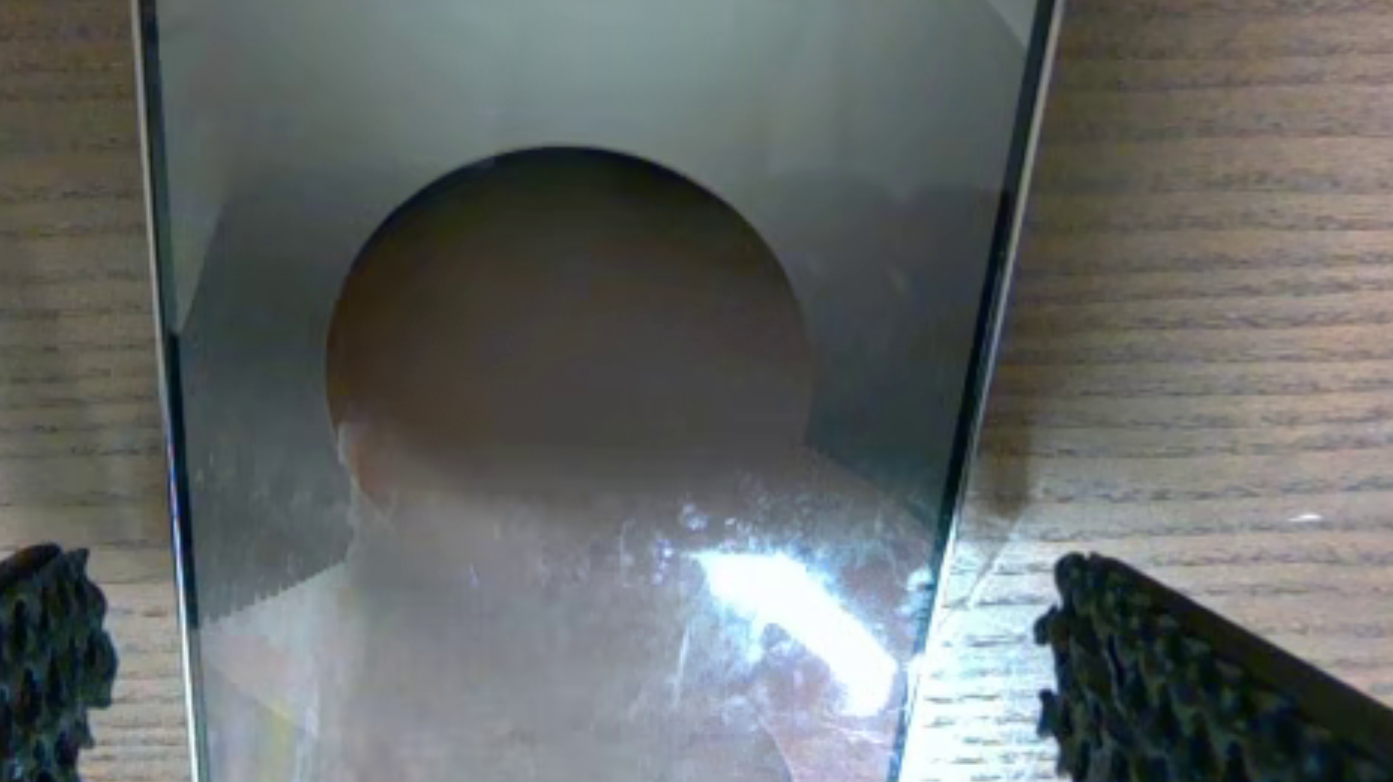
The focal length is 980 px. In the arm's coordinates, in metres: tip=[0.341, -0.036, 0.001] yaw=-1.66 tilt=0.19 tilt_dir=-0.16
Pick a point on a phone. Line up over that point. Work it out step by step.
Phone: pixel (591, 235)
Where the gripper would land: (588, 584)
Gap right in the picture ≈ 0.000 m
Gap up in the picture ≈ 0.037 m
Picture right, in the arm's axes = (cos(yaw), sin(yaw)) = (cos(-1.66), sin(-1.66)) = (-0.089, -0.996)
Picture up, in the arm's axes = (-sin(yaw), cos(yaw)) = (0.996, -0.089)
Move = gap right × picture right + gap up × picture up = 0.000 × (-0.089, -0.996) + 0.037 × (0.996, -0.089) = (0.037, -0.003) m
New position = tip + move = (0.341, -0.036) + (0.037, -0.003) = (0.378, -0.039) m
Length of the move = √(0.037² + (-0.003)²) = 0.037 m
Lined up already (within 0.02 m)? 0.037 ≥ 0.02, so no
